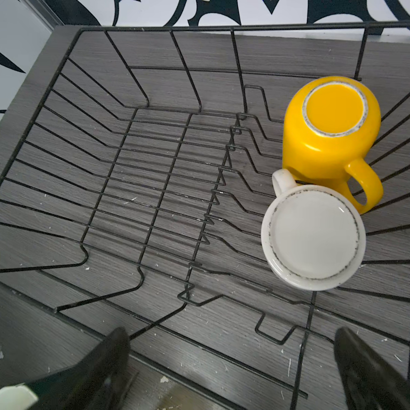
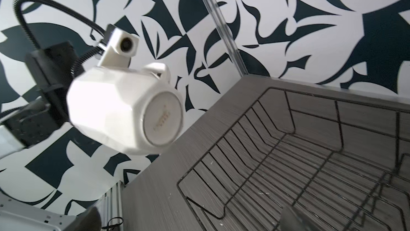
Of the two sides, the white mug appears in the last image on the left.
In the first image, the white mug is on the right.
